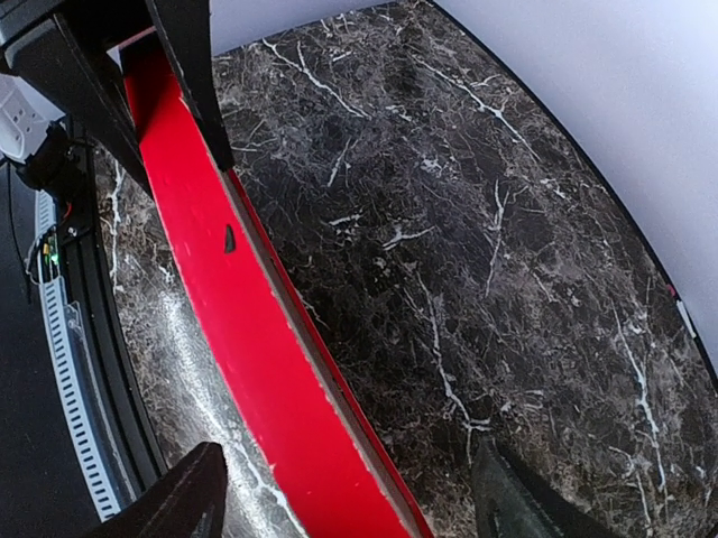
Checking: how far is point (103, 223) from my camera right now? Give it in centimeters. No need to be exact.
48cm.
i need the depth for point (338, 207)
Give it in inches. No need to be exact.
19in.
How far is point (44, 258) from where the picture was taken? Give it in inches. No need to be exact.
18in.
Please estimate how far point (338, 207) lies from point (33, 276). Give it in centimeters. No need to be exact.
48cm.
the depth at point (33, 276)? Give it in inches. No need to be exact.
18in.
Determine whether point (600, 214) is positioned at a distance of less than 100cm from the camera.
Yes.
